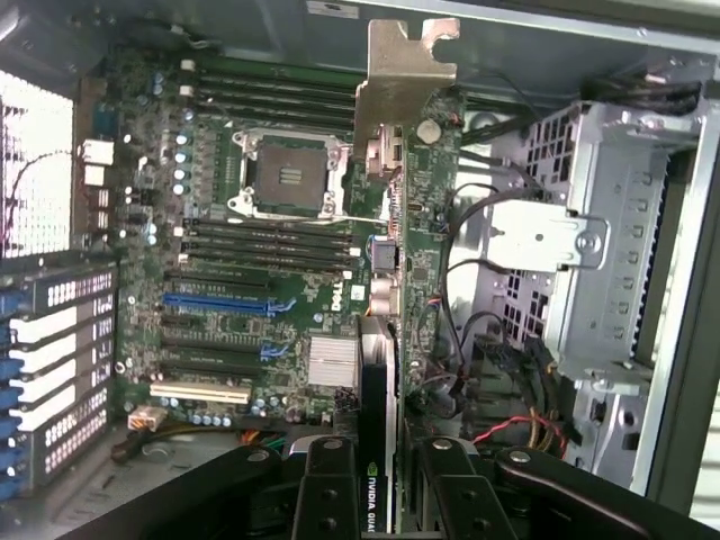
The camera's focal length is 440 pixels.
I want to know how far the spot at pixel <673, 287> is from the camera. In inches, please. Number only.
10.3
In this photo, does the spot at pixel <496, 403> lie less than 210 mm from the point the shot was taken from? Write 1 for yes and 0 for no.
0
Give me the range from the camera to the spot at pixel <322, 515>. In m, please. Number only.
0.075
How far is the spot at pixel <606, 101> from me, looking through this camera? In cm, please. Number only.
30.9
